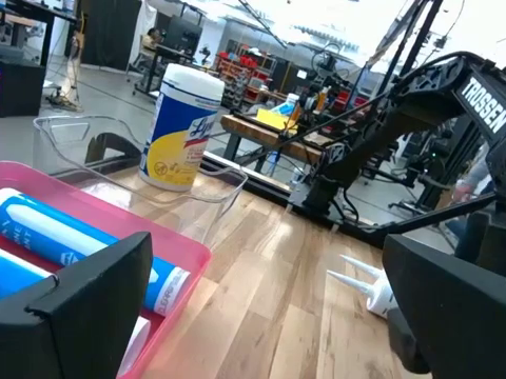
What is the camera-relative position of the wipes canister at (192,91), in cm, with the axes x right, y down, z forward?
[-9.1, -17.4, 58.7]
From the gripper camera's point of view, where exactly is the blue-and-white silicone tube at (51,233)? Please answer with x, y, z in cm using the axes x right, y down, z forward.
[-18.9, 4.0, 33.0]
